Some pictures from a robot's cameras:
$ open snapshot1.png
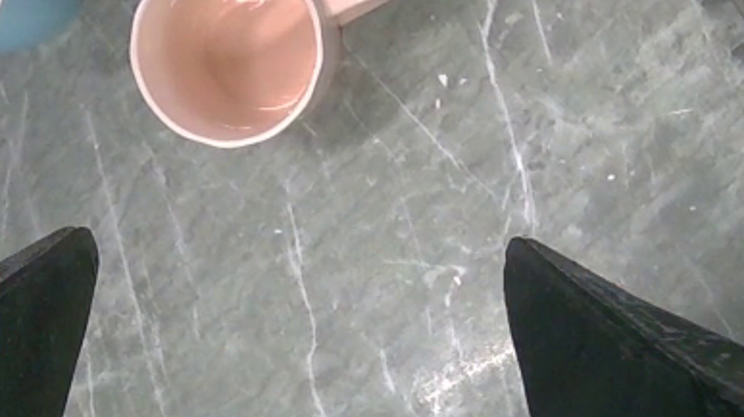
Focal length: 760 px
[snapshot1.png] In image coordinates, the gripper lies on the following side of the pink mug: right.
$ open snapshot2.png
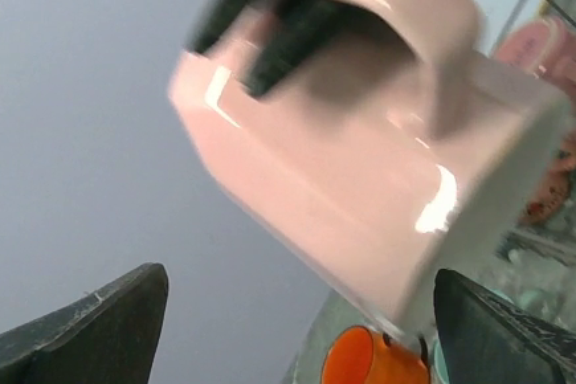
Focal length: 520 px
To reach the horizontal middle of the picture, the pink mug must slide left.
